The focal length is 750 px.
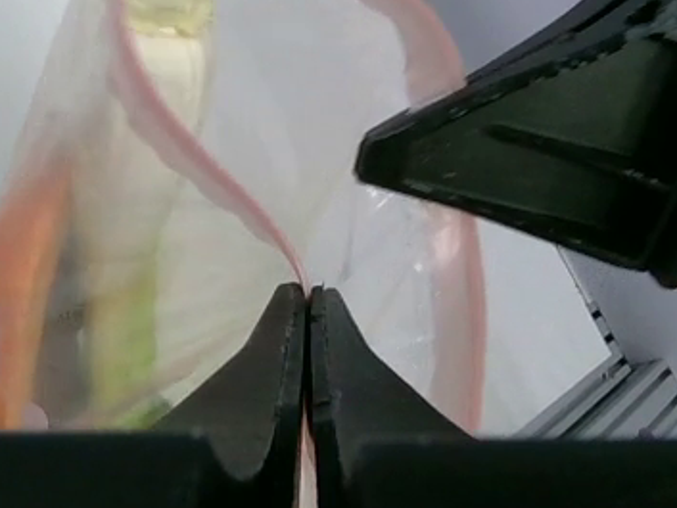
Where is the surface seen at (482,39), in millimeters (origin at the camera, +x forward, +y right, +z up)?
(908, 177, 264)

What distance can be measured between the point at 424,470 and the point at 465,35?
946 mm

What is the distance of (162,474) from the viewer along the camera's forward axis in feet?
0.108

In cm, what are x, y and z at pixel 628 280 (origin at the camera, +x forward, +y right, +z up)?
(87.2, 33.4, -3.0)

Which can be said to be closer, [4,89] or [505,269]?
[4,89]

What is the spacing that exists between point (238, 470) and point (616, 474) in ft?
0.063

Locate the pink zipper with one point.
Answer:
[466, 315]

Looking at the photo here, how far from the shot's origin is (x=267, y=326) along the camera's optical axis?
11.7cm

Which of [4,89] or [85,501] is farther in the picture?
[4,89]

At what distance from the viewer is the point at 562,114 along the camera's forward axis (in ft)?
0.632

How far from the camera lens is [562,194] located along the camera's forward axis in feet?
0.665

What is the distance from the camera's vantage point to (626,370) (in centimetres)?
86.1

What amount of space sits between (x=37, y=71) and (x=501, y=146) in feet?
1.474

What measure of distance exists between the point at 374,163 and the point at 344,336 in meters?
0.096

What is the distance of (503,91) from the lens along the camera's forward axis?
0.626 ft

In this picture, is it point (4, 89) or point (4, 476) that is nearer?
point (4, 476)

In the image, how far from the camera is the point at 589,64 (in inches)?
7.33

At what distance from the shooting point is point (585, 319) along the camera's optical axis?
2.696 ft
